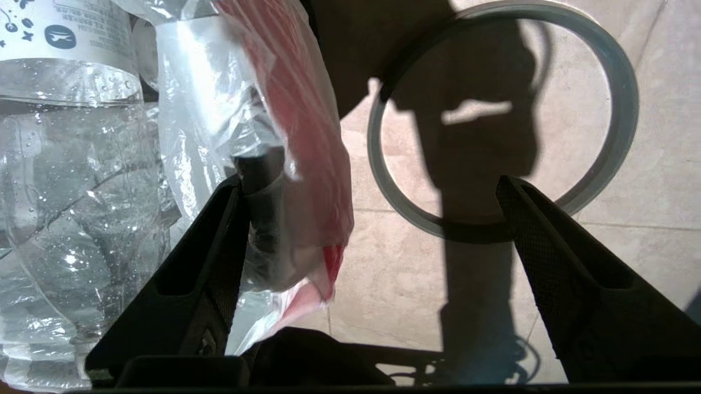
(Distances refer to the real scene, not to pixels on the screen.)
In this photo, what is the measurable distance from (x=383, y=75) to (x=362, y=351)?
45.8cm

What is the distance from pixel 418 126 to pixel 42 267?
1.059 ft

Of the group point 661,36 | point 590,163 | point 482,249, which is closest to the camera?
point 661,36

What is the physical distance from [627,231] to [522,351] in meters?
0.25

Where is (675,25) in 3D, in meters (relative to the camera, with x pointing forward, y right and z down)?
(0.295, 0.274, -0.145)

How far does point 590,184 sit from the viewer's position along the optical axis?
377 millimetres

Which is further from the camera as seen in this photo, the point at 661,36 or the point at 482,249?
the point at 482,249

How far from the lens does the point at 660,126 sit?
0.34 meters

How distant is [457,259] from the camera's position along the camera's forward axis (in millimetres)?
470

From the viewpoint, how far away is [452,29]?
12.60 inches

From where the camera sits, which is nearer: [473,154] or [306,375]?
[473,154]

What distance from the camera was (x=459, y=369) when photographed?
1.958 ft

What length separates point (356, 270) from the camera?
0.50 meters

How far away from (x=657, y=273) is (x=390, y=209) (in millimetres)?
345

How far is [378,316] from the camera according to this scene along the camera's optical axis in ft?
1.80

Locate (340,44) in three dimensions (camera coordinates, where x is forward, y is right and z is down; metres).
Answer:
(0.341, -0.010, -0.149)

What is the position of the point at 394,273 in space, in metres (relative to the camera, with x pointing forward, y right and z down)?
(0.497, 0.061, 0.106)

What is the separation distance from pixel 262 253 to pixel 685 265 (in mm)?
534

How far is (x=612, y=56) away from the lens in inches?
12.29

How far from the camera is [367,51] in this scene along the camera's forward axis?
341 mm

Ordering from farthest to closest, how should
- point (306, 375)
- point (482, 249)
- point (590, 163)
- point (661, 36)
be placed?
point (306, 375)
point (482, 249)
point (590, 163)
point (661, 36)

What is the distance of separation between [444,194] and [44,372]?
14.56 inches

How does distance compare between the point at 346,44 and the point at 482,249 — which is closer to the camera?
the point at 346,44
